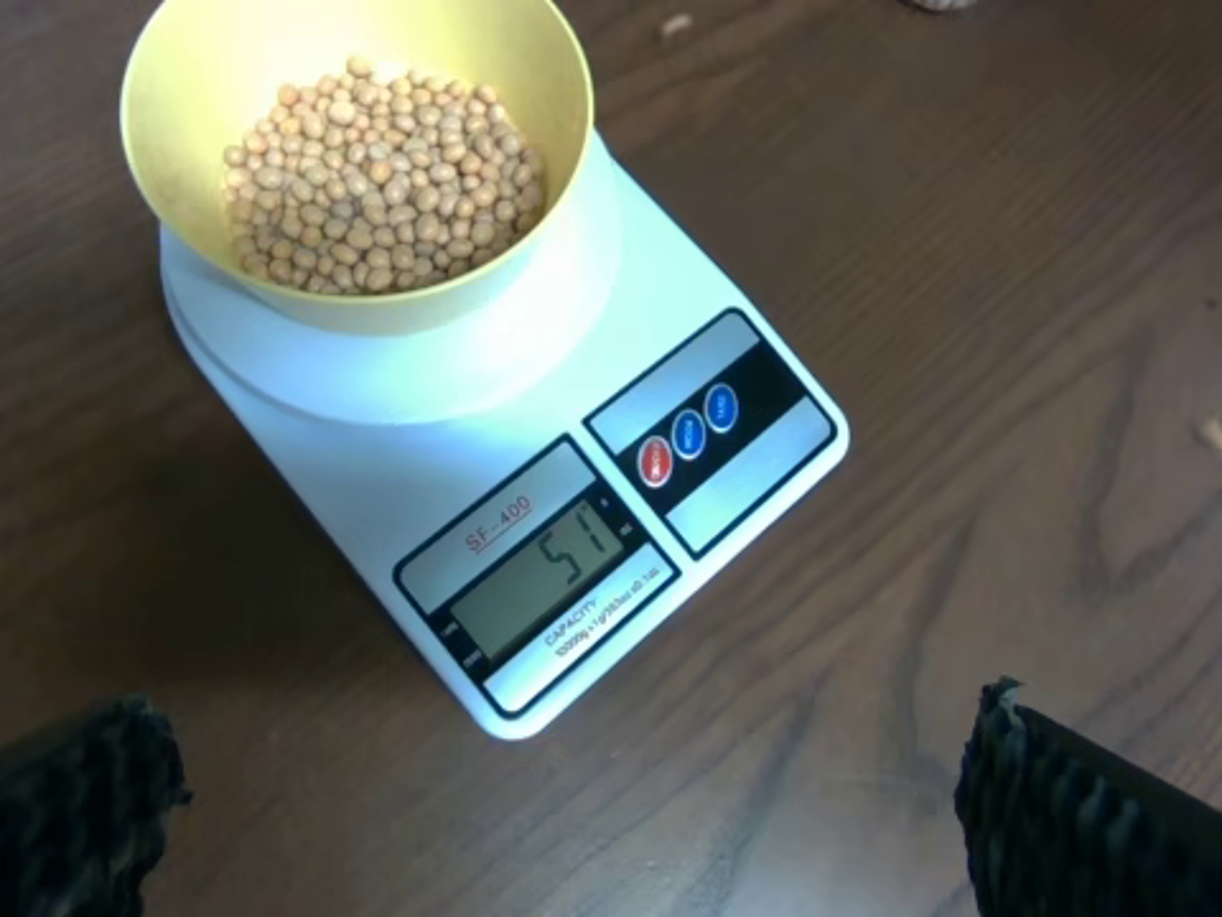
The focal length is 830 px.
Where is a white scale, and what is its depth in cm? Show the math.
Pixel: (546, 454)
Endpoints: (313, 511), (667, 220)
Apparent size = √((667 − 313)² + (511 − 220)²) = 458 px
Real size ≈ 15.0 cm
Distance from the camera = focal length × real size ÷ apparent size = 830 × 15.0 ÷ 458 = 27.2 cm
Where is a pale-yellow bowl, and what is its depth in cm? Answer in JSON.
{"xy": [222, 49], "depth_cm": 23.1}
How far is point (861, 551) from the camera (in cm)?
27.5
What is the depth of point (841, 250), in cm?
31.3
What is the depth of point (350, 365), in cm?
23.9
